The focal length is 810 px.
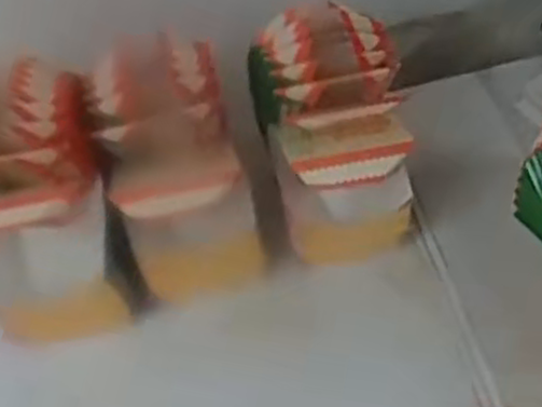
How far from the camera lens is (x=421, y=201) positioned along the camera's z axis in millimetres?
829

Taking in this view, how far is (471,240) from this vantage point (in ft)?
2.672

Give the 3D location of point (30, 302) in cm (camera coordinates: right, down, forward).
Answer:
(-20.3, 8.4, 70.1)

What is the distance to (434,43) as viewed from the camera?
3.236 feet

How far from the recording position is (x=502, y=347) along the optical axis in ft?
2.480

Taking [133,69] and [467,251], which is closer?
[133,69]

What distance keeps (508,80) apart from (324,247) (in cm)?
30.2

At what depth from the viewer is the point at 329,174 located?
2.128 ft

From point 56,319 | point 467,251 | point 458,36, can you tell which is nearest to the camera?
point 56,319

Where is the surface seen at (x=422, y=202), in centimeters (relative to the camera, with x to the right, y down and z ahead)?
(15.8, -0.1, 83.0)

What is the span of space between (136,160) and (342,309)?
0.838 ft

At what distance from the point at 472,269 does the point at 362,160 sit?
220 mm

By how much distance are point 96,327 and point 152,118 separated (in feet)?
0.719

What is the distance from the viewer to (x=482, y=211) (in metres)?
0.825

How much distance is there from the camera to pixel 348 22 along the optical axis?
64.1cm

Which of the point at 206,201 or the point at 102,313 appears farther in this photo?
the point at 102,313

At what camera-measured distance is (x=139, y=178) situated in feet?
2.164

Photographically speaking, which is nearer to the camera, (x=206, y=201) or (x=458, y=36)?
(x=206, y=201)

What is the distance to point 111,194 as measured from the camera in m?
0.663

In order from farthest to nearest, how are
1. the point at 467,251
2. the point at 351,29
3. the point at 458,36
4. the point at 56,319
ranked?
the point at 458,36
the point at 467,251
the point at 56,319
the point at 351,29

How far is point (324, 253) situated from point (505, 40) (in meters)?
0.429

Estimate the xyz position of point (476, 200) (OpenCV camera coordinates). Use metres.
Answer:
(0.215, -0.004, 0.829)

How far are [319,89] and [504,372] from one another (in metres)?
0.329
